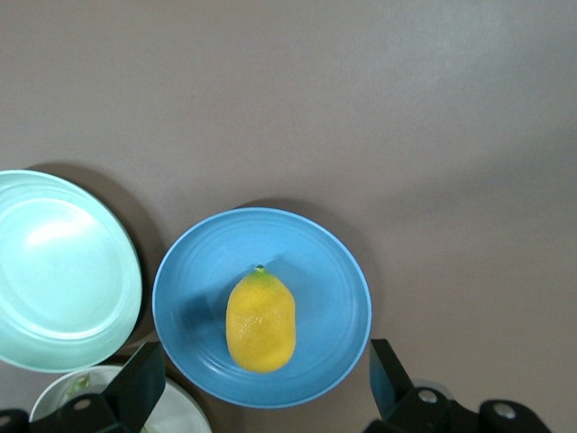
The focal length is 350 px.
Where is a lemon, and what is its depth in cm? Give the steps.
Location: (261, 323)
Edge pixels: (261, 265), (261, 372)
Apparent size = 372 - 265 = 107 px
Physical size ≈ 8.8 cm
Depth = focal length · physical size / apparent size = 350 · 8.8 / 107 = 28.8 cm
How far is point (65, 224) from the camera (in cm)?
32.3
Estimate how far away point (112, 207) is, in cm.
32.4
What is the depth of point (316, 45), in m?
0.281
